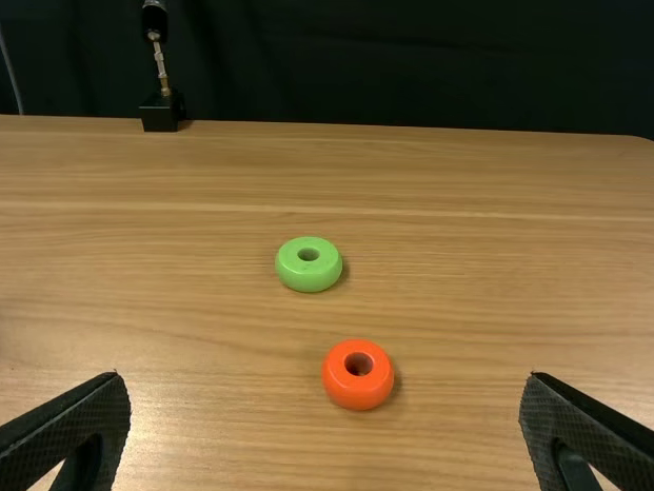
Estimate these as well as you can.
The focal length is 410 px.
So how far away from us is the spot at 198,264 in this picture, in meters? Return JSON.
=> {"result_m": 0.340}
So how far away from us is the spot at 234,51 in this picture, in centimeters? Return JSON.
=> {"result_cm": 66.1}
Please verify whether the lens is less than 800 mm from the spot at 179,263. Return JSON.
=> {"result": true}
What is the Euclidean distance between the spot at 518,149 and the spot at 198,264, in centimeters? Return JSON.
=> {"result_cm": 44.2}
